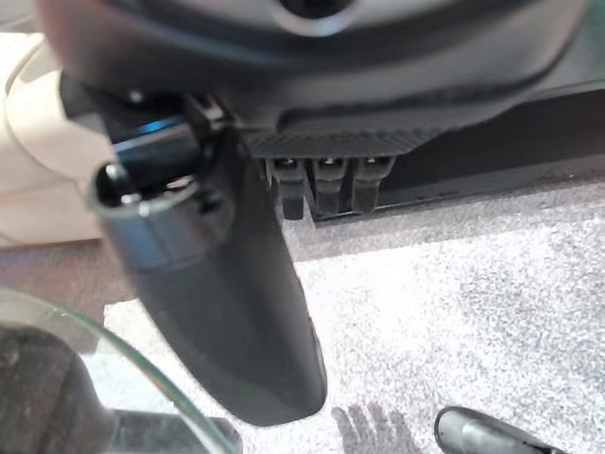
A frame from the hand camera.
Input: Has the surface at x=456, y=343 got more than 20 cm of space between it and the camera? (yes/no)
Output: yes
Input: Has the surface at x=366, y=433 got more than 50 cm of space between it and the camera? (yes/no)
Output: no
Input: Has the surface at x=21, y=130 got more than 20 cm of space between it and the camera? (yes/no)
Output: yes
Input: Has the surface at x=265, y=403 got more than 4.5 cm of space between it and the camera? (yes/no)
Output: yes
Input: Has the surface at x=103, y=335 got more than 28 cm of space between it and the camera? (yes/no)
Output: no
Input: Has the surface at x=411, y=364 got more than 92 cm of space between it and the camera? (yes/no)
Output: no
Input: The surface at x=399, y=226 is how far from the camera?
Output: 52.5 cm
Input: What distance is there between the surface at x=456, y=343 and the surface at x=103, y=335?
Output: 42.6 cm
